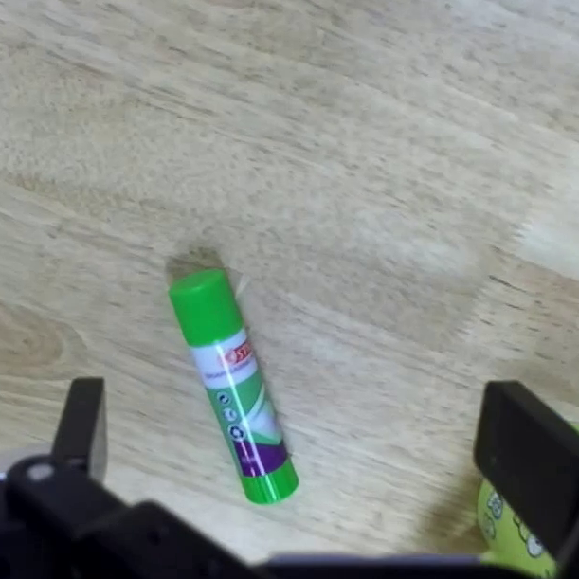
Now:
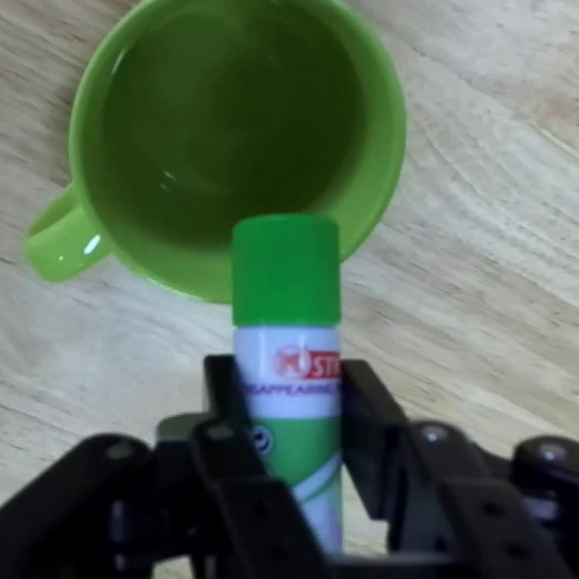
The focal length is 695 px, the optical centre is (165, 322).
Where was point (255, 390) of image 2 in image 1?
moved
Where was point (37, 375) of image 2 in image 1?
out of view
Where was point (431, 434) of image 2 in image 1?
on the gripper
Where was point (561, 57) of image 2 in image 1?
out of view
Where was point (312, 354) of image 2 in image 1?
moved
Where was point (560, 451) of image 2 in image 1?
on the gripper
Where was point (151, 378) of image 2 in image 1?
out of view
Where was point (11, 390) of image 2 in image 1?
out of view
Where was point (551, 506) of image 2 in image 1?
on the gripper
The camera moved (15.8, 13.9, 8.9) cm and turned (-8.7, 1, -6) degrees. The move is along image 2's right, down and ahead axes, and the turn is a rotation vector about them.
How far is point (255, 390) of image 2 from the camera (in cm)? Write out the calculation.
Same point in image 1: it moved, so can't triangulate
Depth ≈ 15.4 cm
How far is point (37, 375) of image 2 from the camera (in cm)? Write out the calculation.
Same point in image 1: out of view, so can't triangulate
Depth ≈ 32.6 cm
